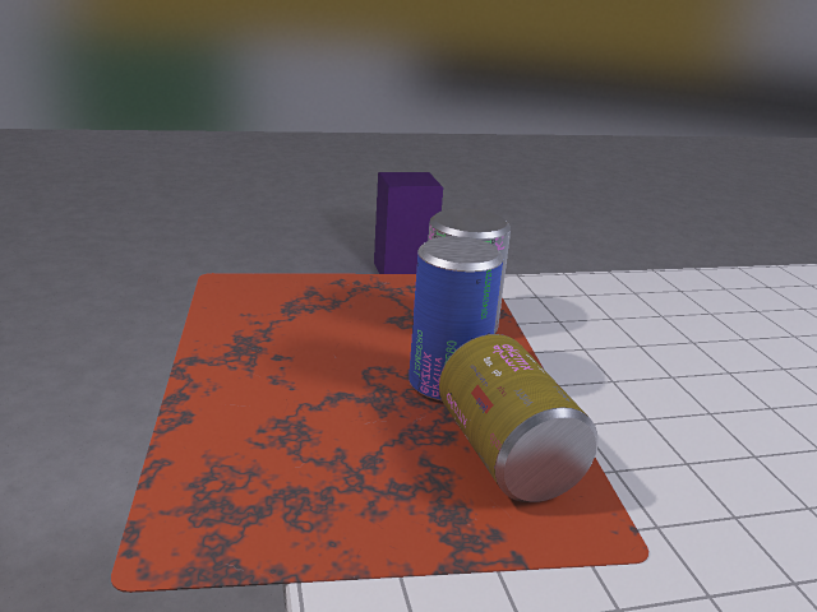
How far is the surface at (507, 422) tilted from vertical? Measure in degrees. 41°
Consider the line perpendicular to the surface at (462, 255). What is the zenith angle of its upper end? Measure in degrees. 0°
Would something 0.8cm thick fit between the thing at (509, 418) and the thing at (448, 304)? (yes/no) Yes
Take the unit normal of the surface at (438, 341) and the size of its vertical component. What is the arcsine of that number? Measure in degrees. 0°
